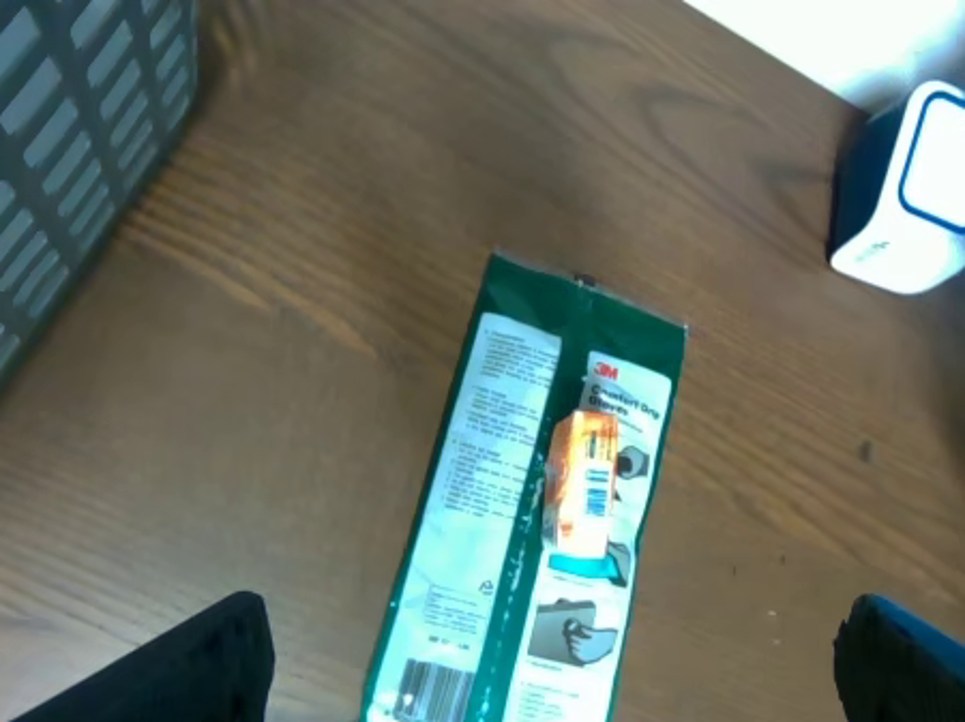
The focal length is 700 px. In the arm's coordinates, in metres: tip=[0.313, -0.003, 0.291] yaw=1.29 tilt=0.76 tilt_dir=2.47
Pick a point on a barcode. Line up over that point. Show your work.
Barcode: at (432, 695)
Where the gripper would land: (353, 573)
Gap right in the image ≈ 0.042 m
Gap up in the image ≈ -0.061 m
Image right, in the arm's axes = (cos(yaw), sin(yaw)) = (cos(1.29), sin(1.29)) = (0.277, 0.961)
Image up, in the arm's axes = (-sin(yaw), cos(yaw)) = (-0.961, 0.277)
Move = gap right * image right + gap up * image up = 0.042 * (0.277, 0.961) + (-0.061) * (-0.961, 0.277) = (0.070, 0.023) m
Goal = tip + move = (0.313, -0.003) + (0.070, 0.023) = (0.383, 0.020) m
Length of the move = sqrt(0.070^2 + 0.023^2) = 0.074 m
Lined up already (within 0.02 m)? 0.074 >= 0.02, so no
